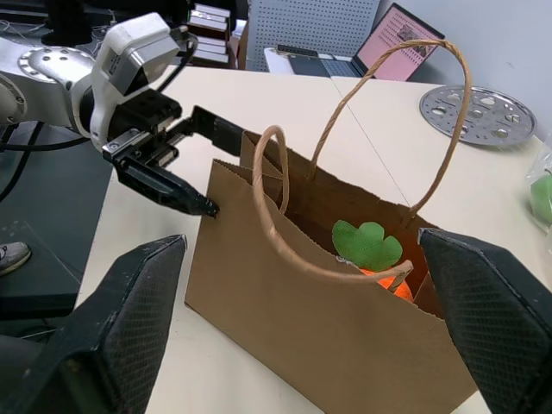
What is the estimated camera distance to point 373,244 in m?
0.254

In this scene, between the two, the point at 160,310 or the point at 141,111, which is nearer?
the point at 160,310

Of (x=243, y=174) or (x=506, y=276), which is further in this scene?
(x=243, y=174)

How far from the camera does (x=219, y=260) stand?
0.259 metres

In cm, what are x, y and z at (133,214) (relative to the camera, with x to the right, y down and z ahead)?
(-15.7, 0.8, 38.6)

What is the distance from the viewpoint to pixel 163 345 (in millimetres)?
83

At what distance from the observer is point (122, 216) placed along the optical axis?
0.382m

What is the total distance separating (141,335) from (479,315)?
0.072m

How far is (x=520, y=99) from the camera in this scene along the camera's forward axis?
696 millimetres

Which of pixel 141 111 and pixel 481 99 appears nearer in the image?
pixel 141 111

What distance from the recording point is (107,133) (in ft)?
0.800

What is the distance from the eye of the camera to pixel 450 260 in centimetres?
8.5

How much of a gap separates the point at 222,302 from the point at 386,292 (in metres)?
0.149

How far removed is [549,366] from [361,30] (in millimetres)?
1273

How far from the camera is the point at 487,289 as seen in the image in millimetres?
71

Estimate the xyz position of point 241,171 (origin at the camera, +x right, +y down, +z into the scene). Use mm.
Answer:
(-19, -23, 221)

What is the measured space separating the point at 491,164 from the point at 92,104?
59.9cm

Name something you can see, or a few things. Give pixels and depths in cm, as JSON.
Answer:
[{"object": "green tuft", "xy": [367, 243], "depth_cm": 25.6}]
